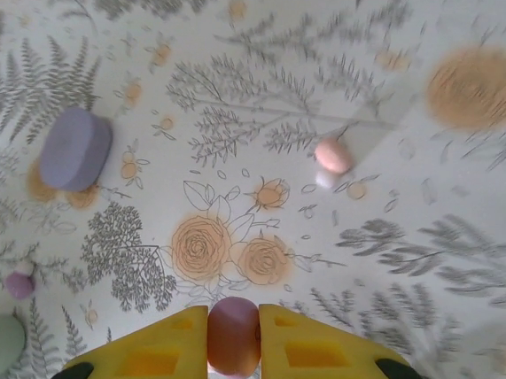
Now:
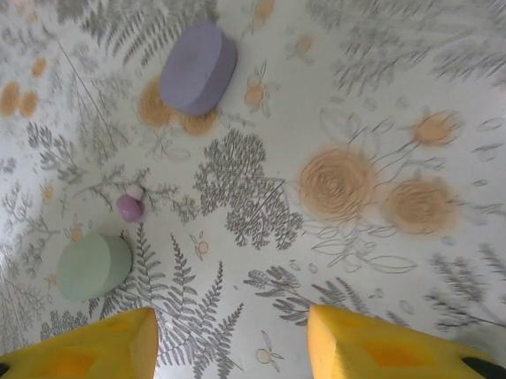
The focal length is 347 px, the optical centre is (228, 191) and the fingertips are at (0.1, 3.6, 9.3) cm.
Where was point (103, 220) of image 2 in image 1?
out of view
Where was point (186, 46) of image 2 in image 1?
[59, 132]
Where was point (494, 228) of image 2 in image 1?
[318, 273]
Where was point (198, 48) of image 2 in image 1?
[69, 133]
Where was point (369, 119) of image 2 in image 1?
[222, 187]
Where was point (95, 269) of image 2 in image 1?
out of view
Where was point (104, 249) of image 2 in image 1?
out of view
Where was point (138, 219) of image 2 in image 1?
[29, 294]
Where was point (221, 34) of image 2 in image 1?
[93, 119]
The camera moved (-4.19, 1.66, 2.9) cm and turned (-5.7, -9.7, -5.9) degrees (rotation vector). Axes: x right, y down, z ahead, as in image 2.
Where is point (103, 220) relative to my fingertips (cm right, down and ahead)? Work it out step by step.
Match in image 1: out of view, so can't triangulate
Depth by eye ≈ 27.4 cm
Right of the camera = (x − centre x) × depth ÷ focal length = (103 − 228) × 27.4 ÷ 347 = -9.9 cm
Down from the camera = (y − centre y) × depth ÷ focal length = (220 − 191) × 27.4 ÷ 347 = 2.3 cm
Offset = (right, down, depth) − fingertips = (-9.9, 2.3, 27.4) − (0.1, 3.6, 9.3) = (-10.0, -1.3, 18.1) cm
Between the fingers? no
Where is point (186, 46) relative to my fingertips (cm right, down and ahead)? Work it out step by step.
Match in image 1: (59, 132)
Lens distortion: small
Without the rotation = (59, 132) rotated by (5.7, 9.7, 5.9) degrees = (132, 87)
Parallax in x = 132 − 186 = -54 px
Pixels from centre = 132 − 228 = -96 px
Depth = (focal length × move right − pixels from centre × move ahead) ÷ parallax = (347 × (-4.19) − (-96) × 2.9) ÷ (-54) = (-1453.93 − (-278.4)) ÷ (-54) = -1175.53 ÷ (-54) = 21.8 cm
Right of the camera = (x − centre x) × depth ÷ focal length = (186 − 228) × 21.8 ÷ 347 = -2.6 cm
Down from the camera = (y − centre y) × depth ÷ focal length = (46 − 191) × 21.8 ÷ 347 = -9.1 cm
Offset = (right, down, depth) − fingertips = (-2.6, -9.1, 21.8) − (0.1, 3.6, 9.3) = (-2.7, -12.7, 12.5) cm
Between the fingers? no
